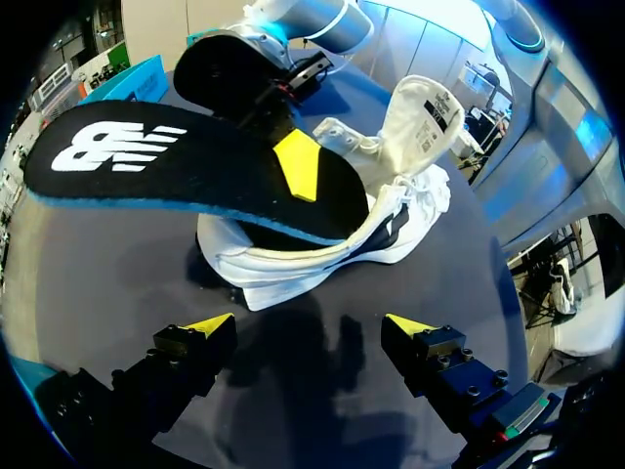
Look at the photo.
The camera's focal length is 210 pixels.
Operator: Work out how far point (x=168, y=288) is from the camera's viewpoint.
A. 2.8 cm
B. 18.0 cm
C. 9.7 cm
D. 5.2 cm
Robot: B
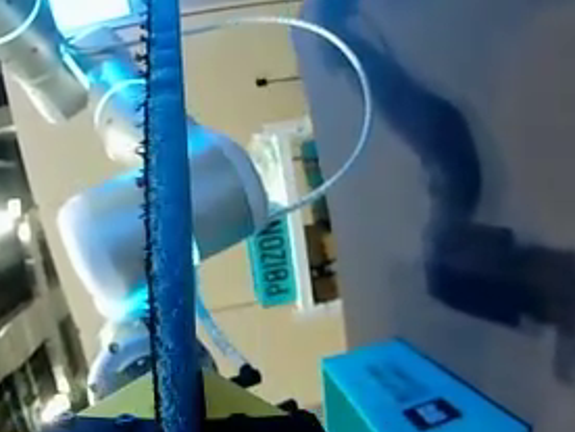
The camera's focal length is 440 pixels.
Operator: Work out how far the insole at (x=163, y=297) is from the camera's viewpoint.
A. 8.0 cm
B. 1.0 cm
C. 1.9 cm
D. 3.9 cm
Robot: A
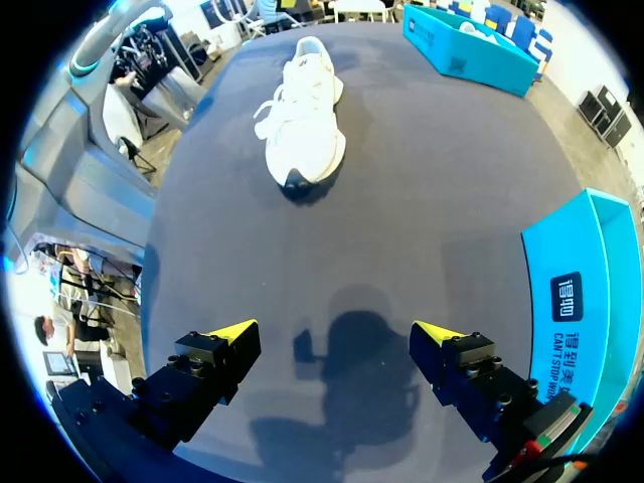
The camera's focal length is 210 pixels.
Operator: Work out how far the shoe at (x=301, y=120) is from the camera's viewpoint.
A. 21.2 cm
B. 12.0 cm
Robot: A
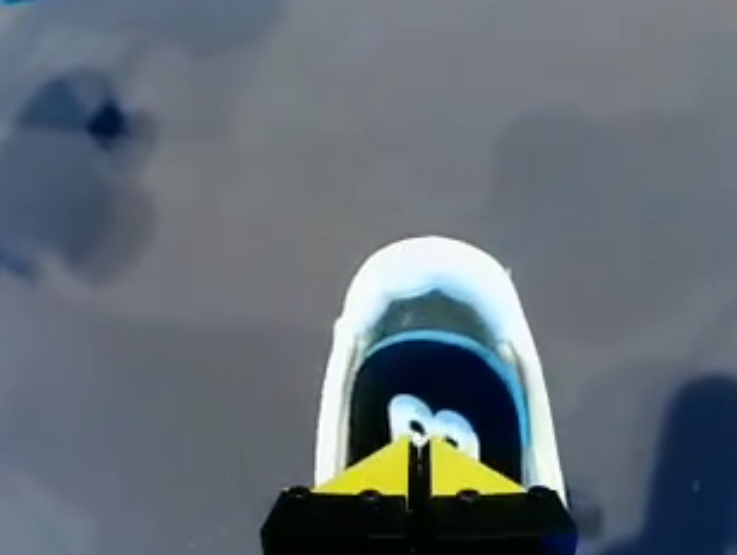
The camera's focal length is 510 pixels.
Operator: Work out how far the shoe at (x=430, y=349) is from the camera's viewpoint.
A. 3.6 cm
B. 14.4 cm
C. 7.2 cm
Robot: B
